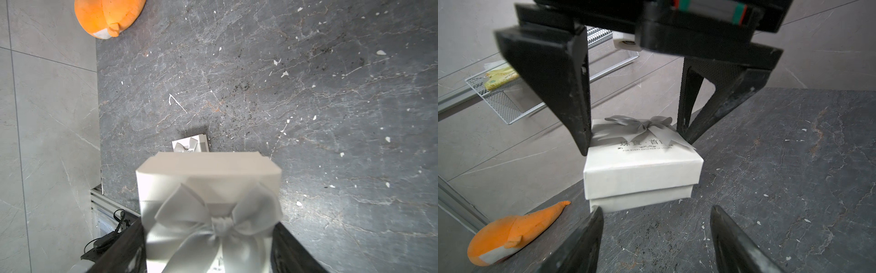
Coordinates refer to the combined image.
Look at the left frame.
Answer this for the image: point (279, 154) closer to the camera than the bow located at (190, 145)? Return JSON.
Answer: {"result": true}
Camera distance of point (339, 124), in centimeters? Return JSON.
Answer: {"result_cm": 22.5}
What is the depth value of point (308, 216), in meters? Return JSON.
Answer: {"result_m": 0.253}
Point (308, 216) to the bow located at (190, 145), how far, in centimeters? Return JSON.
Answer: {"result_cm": 23.9}
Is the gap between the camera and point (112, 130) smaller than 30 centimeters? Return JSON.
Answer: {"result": false}
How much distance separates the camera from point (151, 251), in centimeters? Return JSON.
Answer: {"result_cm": 8.2}
